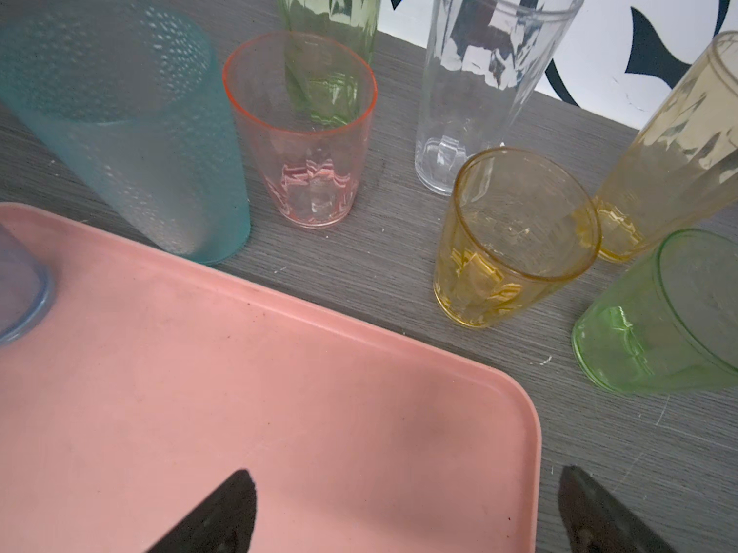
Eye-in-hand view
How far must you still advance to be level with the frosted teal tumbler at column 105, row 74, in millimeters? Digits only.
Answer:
133
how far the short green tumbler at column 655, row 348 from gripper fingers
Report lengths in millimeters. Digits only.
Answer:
163
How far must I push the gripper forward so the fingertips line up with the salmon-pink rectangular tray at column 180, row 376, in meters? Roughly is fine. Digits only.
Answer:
0.09
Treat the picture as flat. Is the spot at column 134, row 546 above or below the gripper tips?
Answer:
below
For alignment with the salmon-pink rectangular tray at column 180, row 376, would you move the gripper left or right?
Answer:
left
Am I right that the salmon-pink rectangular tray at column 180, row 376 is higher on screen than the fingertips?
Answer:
yes
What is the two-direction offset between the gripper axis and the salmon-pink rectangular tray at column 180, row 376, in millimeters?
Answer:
131 to the left, 39 down
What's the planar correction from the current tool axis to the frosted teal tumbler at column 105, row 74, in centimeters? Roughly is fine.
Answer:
15 to the left, 11 up
